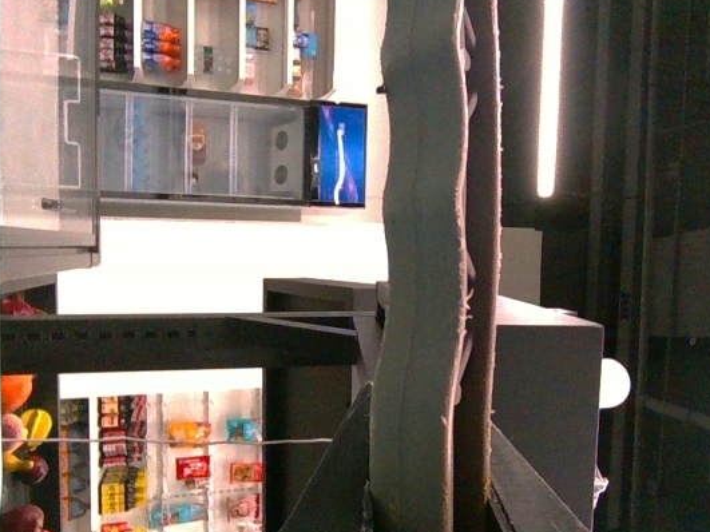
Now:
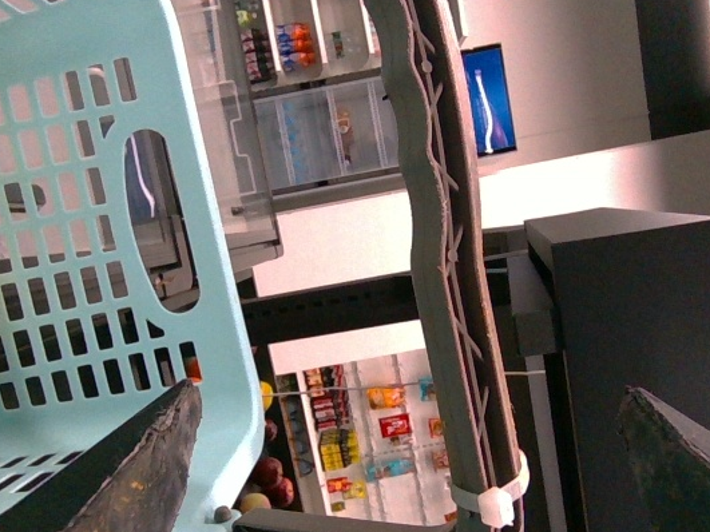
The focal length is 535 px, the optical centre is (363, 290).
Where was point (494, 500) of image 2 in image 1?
out of view
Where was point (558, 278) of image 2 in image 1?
hidden
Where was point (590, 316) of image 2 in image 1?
hidden
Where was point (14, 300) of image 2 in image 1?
out of view
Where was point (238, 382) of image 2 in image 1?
out of view
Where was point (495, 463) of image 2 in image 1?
moved
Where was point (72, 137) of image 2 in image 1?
out of view
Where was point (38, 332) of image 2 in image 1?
out of view
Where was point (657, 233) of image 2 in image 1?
[545, 332]
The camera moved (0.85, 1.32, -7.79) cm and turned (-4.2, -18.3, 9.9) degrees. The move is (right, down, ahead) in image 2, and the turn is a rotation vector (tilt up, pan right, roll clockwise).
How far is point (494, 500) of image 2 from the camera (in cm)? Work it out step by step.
Same point in image 1: out of view, so can't triangulate
Depth by eye: about 12.2 cm
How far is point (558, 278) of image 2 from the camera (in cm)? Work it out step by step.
Same point in image 1: hidden, so can't triangulate
Depth by eye: about 34.9 cm
